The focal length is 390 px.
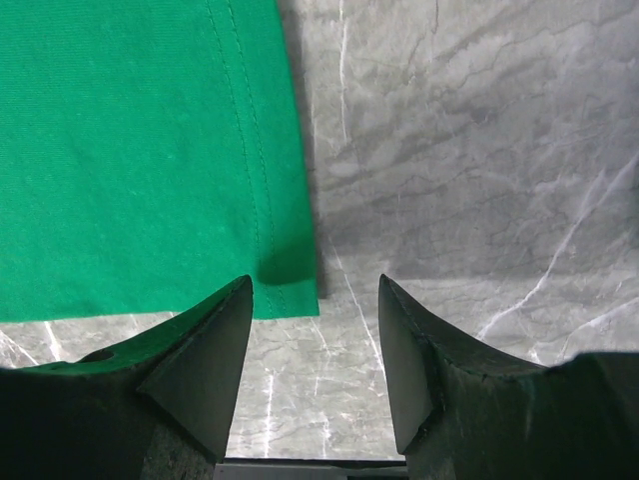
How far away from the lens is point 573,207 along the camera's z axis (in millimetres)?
129

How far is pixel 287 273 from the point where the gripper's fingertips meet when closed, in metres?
0.015

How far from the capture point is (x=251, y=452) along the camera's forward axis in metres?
0.260

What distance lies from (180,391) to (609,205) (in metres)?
0.138

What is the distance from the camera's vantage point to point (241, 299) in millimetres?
130

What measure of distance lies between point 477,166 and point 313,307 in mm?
86

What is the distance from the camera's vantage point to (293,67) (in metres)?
0.117

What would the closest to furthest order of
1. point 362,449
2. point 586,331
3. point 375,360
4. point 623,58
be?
point 623,58, point 586,331, point 375,360, point 362,449

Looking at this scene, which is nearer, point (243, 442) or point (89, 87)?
point (89, 87)

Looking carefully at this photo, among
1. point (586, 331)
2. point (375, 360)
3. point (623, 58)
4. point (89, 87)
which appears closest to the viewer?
point (623, 58)

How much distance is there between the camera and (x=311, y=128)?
0.127 meters

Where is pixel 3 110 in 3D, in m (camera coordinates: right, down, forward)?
(-0.116, -0.045, 0.139)

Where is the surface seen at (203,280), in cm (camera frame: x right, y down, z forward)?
(-5.4, 1.8, 17.1)

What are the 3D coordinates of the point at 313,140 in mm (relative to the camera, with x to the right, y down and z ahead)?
(-5, -32, 129)

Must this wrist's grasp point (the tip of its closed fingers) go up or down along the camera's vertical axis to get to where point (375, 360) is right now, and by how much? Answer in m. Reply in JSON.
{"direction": "down", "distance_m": 0.040}

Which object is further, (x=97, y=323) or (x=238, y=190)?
(x=97, y=323)

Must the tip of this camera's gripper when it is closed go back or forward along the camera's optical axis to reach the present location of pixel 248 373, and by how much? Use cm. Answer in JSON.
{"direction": "forward", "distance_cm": 6.0}

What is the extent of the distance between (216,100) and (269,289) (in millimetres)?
77

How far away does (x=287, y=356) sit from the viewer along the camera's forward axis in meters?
0.196

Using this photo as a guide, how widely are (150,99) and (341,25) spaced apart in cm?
6.7

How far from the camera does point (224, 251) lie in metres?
0.161

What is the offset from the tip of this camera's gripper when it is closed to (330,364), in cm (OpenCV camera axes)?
(0.7, 4.4, 4.5)

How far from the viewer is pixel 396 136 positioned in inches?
4.91

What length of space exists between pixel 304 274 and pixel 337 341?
0.045 metres

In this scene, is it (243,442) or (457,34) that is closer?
(457,34)

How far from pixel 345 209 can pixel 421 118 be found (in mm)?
41

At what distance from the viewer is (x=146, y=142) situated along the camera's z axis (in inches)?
5.42
